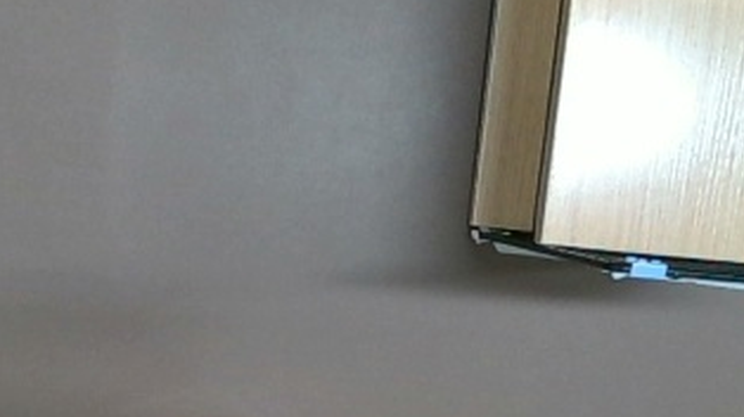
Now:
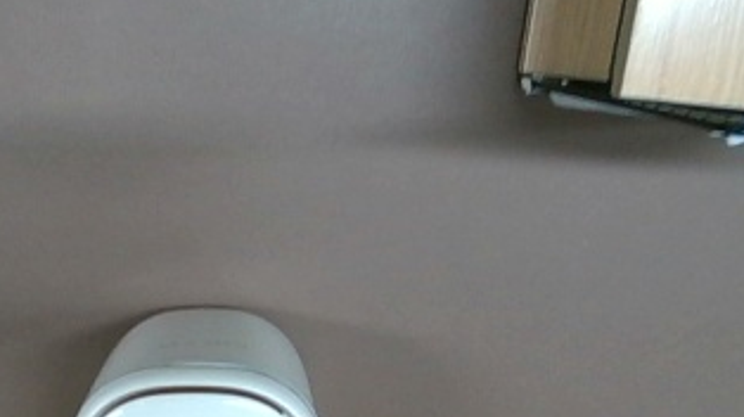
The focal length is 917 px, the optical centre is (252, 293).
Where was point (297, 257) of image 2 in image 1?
[285, 382]
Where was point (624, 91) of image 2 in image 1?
[543, 239]
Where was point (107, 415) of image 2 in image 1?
out of view
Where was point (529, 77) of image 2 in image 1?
[477, 229]
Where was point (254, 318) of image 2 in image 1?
out of view
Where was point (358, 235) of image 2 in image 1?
[338, 363]
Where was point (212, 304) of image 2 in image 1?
out of view
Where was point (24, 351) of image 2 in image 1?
out of view
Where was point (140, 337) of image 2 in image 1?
out of view
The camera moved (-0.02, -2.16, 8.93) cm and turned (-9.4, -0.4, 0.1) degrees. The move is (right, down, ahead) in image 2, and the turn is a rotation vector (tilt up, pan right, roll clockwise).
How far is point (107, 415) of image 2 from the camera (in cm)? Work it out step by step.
In image 1: out of view, so can't triangulate
Estimated depth ~ 45.9 cm
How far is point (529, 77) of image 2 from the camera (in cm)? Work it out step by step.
In image 1: (477, 229)
Lens distortion: small
With the camera's turn undone = (477, 229) rotated by (9.4, 0.4, -0.1) degrees = (489, 74)
Shift in x = 489 - 529 = -40 px
Pixels from centre = 489 - 252 = 237 px
Depth = (focal length * move right - pixels from centre * move ahead) / shift = (917 * (-0.02) - 237 * 8.93) / (-40) = (-18.34 - 2116.41) / (-40) = -2134.75 / (-40) = 53.4 cm
